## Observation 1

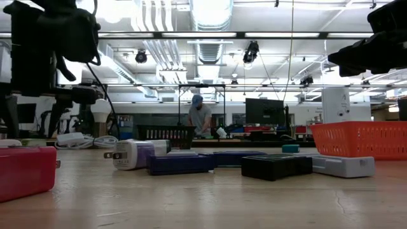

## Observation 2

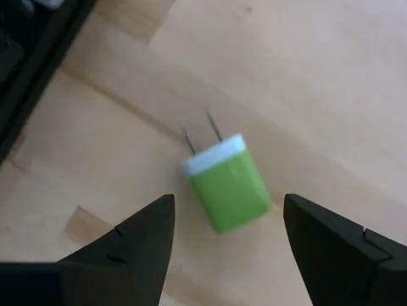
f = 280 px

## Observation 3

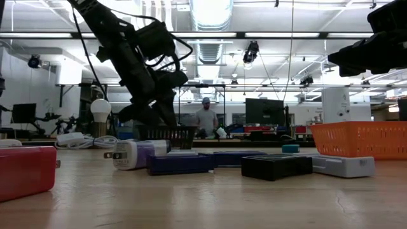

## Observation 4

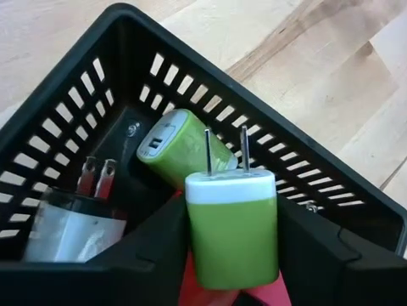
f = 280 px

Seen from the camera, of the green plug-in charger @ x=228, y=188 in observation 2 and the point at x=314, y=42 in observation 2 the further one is the point at x=314, y=42 in observation 2.
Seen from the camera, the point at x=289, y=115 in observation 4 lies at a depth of 177 millimeters.
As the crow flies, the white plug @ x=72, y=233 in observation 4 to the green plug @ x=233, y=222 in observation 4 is 58 millimeters.
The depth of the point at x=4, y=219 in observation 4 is 96 millimeters.
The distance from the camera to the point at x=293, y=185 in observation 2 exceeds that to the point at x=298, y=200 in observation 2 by 42 millimeters.
